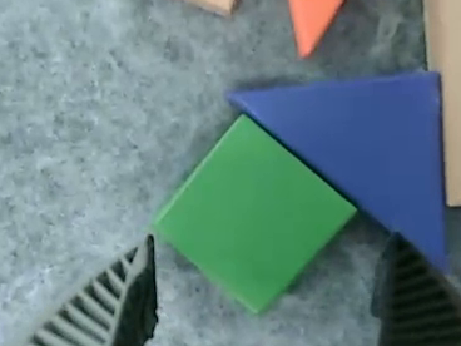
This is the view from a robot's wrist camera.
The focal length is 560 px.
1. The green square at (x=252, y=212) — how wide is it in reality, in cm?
~3.5 centimetres.
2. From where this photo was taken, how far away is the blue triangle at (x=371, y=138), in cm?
~13.2 centimetres.
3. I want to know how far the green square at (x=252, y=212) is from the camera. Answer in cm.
~13.5 centimetres.
